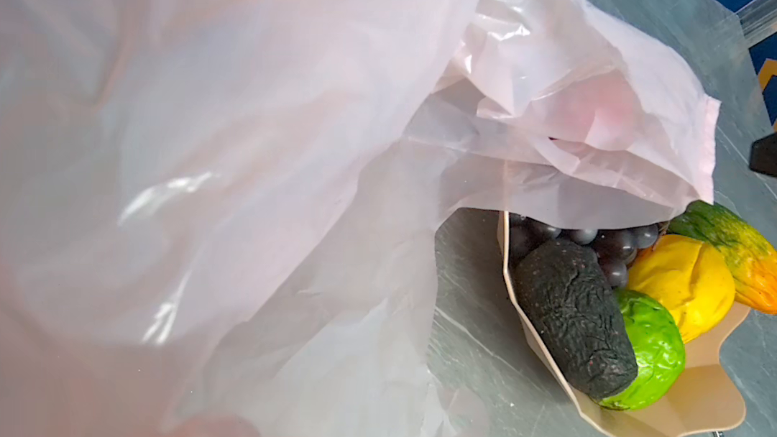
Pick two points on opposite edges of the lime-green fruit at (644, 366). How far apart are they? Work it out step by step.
Real span: about 6.5 cm
Edge pixels: (639, 408), (654, 299)
Span in the image = sqrt((654 - 639)^2 + (408 - 299)^2) = 110 px
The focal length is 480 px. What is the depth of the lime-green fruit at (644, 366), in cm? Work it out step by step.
Depth = focal length * real span / span in the image = 480 * 6.5 / 110 = 28.4 cm
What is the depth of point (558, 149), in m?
0.20
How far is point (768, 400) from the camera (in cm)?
48.8
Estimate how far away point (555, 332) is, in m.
0.27
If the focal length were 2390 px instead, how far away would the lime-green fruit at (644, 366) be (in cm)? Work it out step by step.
Depth = focal length * real span / span in the image = 2390 * 6.5 / 110 = 141.2 cm
